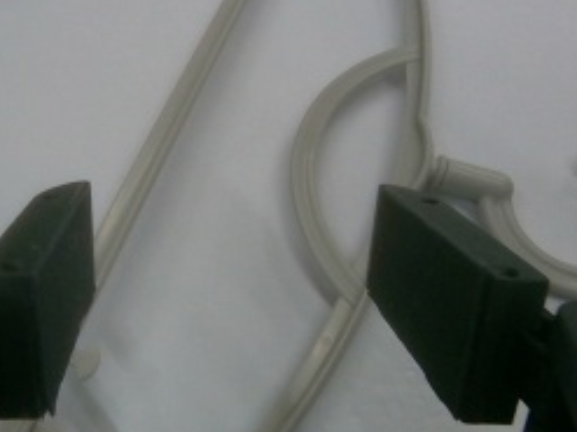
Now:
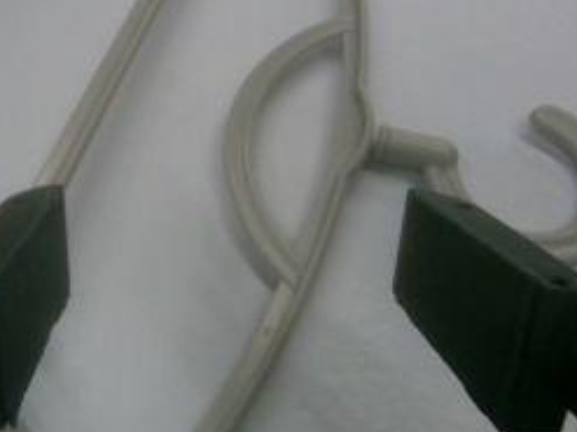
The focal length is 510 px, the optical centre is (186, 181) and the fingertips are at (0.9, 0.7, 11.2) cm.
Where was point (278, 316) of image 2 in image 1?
[336, 328]
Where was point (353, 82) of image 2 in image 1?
[415, 112]
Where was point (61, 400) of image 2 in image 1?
[137, 393]
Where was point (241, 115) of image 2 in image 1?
[306, 138]
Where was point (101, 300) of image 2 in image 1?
[172, 304]
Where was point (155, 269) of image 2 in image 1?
[222, 279]
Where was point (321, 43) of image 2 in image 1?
[384, 71]
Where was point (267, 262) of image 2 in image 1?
[327, 279]
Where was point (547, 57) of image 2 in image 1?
out of view
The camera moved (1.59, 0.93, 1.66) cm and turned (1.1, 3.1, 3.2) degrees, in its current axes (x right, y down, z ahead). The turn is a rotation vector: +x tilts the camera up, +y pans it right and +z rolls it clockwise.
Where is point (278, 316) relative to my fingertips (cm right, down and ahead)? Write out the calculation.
Same point in image 1: (336, 328)
Lens distortion: small
With the camera's turn undone = (336, 328) rotated by (-1.1, -3.1, -3.2) degrees = (315, 329)
Shift in x = 315 - 278 = 37 px
Pixels from centre = 315 - 186 = 129 px
Depth = (focal length * move right - pixels from centre * move ahead) / shift = (510 * 1.59 - 129 * 1.66) / 37 = (810.9 - 214.14) / 37 = 596.76 / 37 = 16.1 cm
Right of the camera = (x - centre x) * depth / focal length = (278 - 186) * 16.1 / 510 = 2.9 cm
Down from the camera = (y - centre y) * depth / focal length = (316 - 181) * 16.1 / 510 = 4.3 cm
From the fingertips = (right, down, depth) - fingertips = (2.9, 4.3, 16.1) - (0.9, 0.7, 11.2) = (2.0, 3.6, 4.9) cm
Between the fingers? no
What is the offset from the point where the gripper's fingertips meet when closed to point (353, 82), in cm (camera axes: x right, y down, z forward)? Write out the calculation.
Same point in image 1: (415, 112)
Lens distortion: small
With the camera's turn undone = (415, 112) rotated by (-1.1, -3.1, -3.2) degrees = (378, 112)
Shift in y = 112 - 82 = 30 px
Pixels from centre = 112 - 181 = -69 px
Depth = (focal length * move down - pixels from centre * move ahead) / shift = (510 * 0.93 - (-69) * 1.66) / 30 = (474.3 - (-114.54)) / 30 = 588.84 / 30 = 19.6 cm
Right of the camera = (x - centre x) * depth / focal length = (353 - 186) * 19.6 / 510 = 6.4 cm
Down from the camera = (y - centre y) * depth / focal length = (82 - 181) * 19.6 / 510 = -3.8 cm
From the fingertips = (right, down, depth) - fingertips = (6.4, -3.8, 19.6) - (0.9, 0.7, 11.2) = (5.5, -4.5, 8.4) cm
Between the fingers? no
